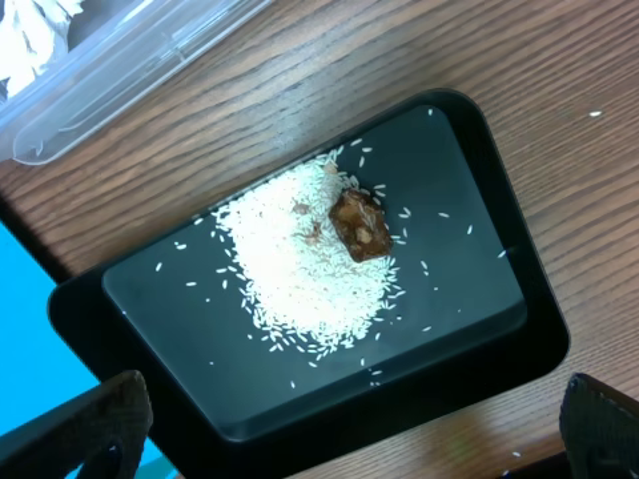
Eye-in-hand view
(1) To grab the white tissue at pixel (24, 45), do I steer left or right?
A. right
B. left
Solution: B
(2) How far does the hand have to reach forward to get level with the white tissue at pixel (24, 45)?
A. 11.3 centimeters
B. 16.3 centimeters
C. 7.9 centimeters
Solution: B
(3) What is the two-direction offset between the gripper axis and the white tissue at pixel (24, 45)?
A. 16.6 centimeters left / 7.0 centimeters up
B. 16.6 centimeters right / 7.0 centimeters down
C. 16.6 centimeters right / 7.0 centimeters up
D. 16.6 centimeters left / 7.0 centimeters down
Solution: A
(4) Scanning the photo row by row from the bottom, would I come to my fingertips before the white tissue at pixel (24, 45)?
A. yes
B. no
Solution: A
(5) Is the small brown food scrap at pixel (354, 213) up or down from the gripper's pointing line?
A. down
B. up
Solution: A
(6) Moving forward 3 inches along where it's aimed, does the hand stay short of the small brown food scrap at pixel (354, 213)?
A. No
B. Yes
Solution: B
